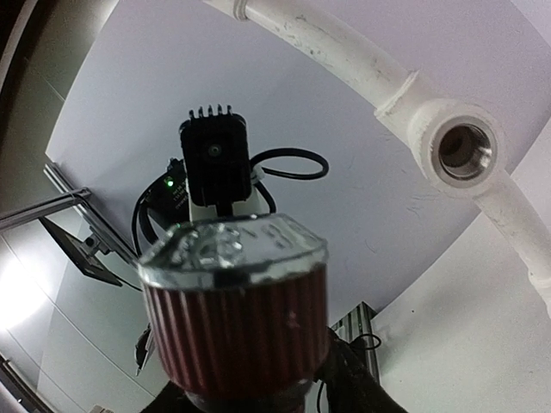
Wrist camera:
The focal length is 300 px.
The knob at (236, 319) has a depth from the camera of 5.6 cm.
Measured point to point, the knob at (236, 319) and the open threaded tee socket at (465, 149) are 10.8 cm apart.
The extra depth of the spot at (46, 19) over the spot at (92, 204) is 30.1 cm.
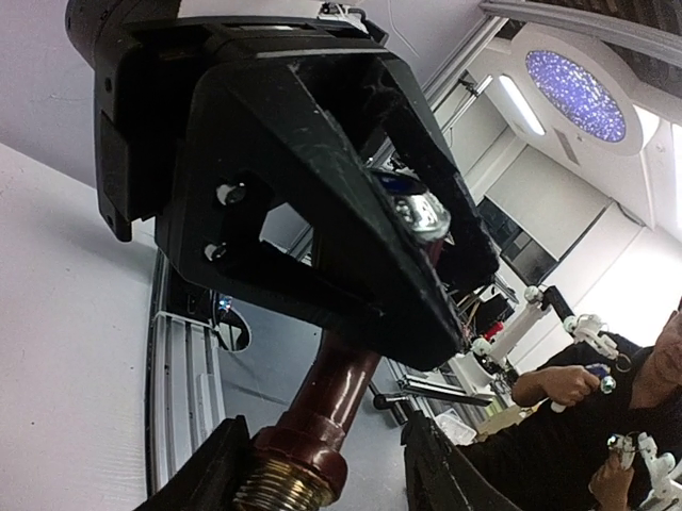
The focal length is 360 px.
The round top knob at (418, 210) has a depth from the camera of 8.9 cm.
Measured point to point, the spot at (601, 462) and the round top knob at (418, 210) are 93.8 cm apart.
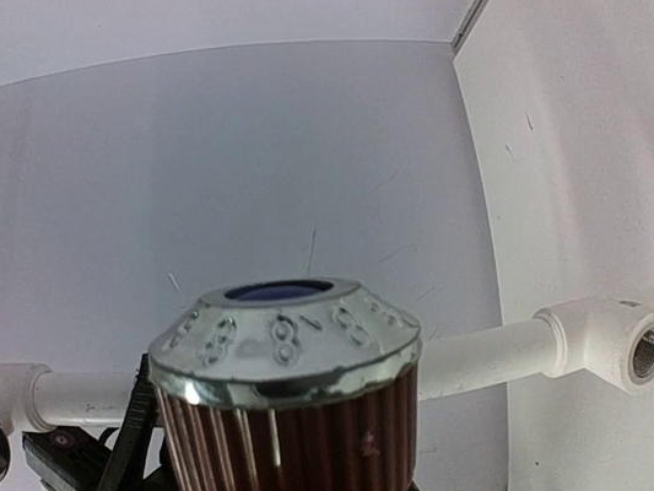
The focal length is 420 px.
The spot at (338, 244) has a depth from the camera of 58.6 cm.
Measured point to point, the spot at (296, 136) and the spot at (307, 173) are 6.0 cm apart.
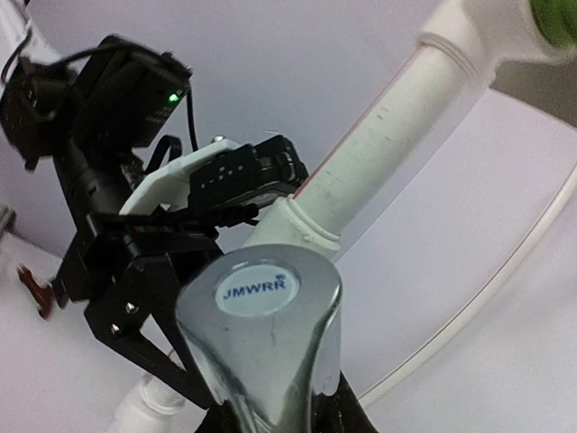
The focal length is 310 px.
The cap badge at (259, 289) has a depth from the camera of 8.5 cm.
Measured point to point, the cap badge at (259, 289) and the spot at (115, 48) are 16.8 cm apart.
